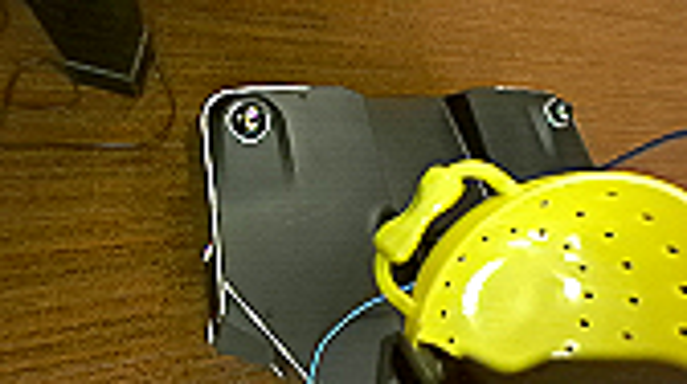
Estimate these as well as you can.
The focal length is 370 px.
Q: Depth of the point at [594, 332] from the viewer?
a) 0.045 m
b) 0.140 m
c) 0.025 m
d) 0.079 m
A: b
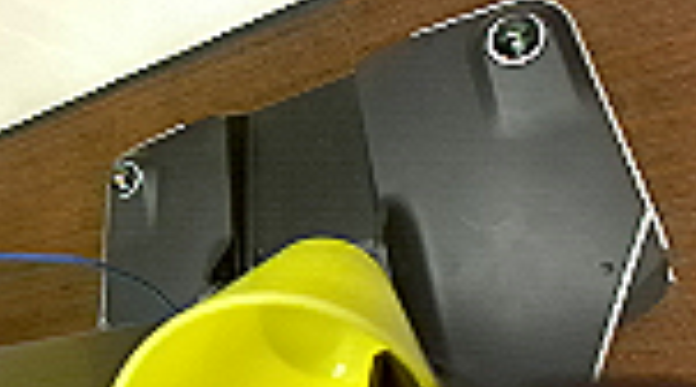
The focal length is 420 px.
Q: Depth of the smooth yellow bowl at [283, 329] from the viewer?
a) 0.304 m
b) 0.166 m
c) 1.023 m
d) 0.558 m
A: b
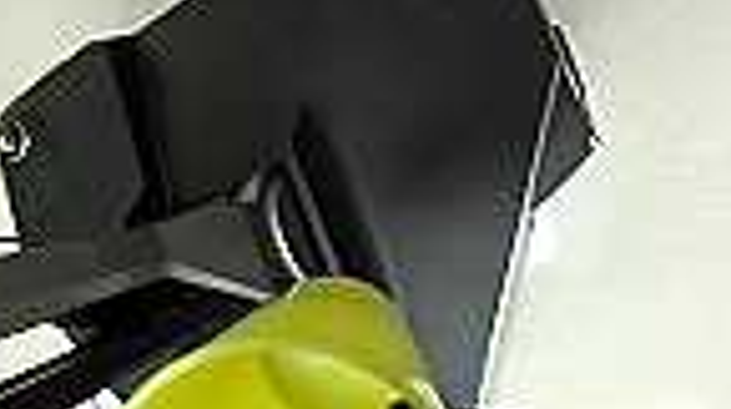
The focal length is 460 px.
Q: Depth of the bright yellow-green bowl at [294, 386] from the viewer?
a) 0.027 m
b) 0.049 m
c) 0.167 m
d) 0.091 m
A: c
